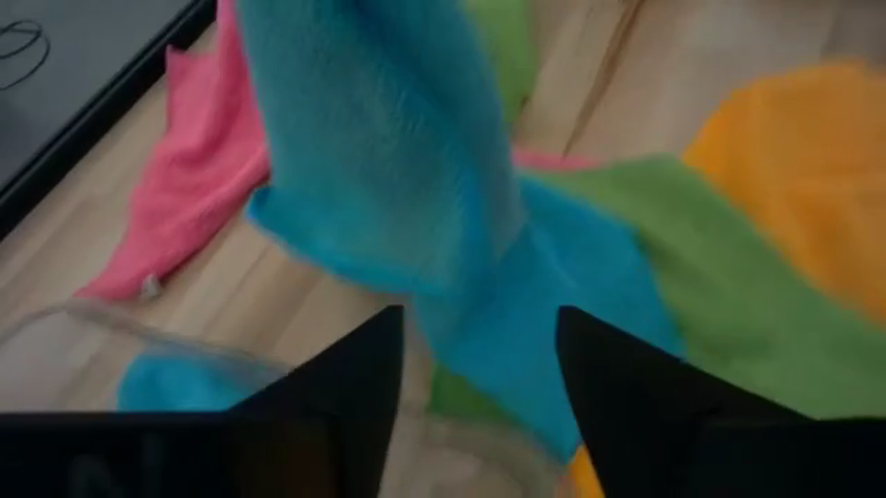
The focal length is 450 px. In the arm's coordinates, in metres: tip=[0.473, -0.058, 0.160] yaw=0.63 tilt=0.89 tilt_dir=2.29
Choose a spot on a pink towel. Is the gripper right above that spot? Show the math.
Pink towel: at (208, 166)
Going straight down, the gripper lands at: (496, 431)
Gap right in the image ≈ -0.217 m
Gap up in the image ≈ 0.201 m
Image right, in the arm's axes = (cos(yaw), sin(yaw)) = (cos(0.63), sin(0.63)) = (0.808, 0.589)
Image up, in the arm's axes = (-sin(yaw), cos(yaw)) = (-0.589, 0.808)
Move = gap right × image right + gap up × image up = -0.217 × (0.808, 0.589) + 0.201 × (-0.589, 0.808) = (-0.294, 0.035) m
New position = tip + move = (0.473, -0.058) + (-0.294, 0.035) = (0.179, -0.023) m
Length of the move = √((-0.294)² + 0.035²) = 0.296 m
Lined up (within 0.02 m)? 0.296 ≥ 0.02, so no
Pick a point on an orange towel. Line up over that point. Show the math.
Orange towel: at (789, 147)
Going straight down, the gripper lands at: (496, 431)
Gap right in the image ≈ 0.193 m
Gap up in the image ≈ 0.161 m
Image right, in the arm's axes = (cos(yaw), sin(yaw)) = (cos(0.63), sin(0.63)) = (0.808, 0.589)
Image up, in the arm's axes = (-sin(yaw), cos(yaw)) = (-0.589, 0.808)
Move = gap right × image right + gap up × image up = 0.193 × (0.808, 0.589) + 0.161 × (-0.589, 0.808) = (0.061, 0.244) m
New position = tip + move = (0.473, -0.058) + (0.061, 0.244) = (0.534, 0.186) m
Length of the move = √(0.061² + 0.244²) = 0.252 m
Lined up already (within 0.02 m)? 0.252 ≥ 0.02, so no
